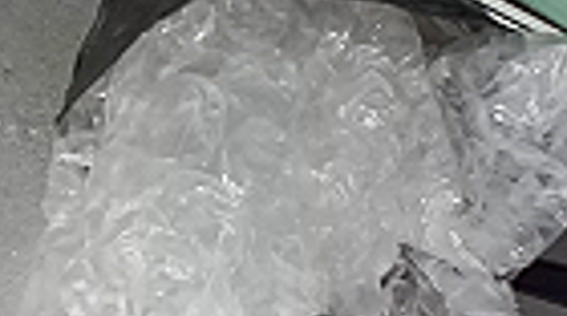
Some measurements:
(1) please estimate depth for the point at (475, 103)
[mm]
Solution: 180 millimetres
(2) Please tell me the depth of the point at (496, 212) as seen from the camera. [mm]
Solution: 173 millimetres
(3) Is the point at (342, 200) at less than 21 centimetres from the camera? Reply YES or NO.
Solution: YES
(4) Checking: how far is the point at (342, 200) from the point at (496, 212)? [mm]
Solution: 88 millimetres
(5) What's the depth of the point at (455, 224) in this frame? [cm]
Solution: 17.0 centimetres
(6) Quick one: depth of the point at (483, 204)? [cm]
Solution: 17.5 centimetres
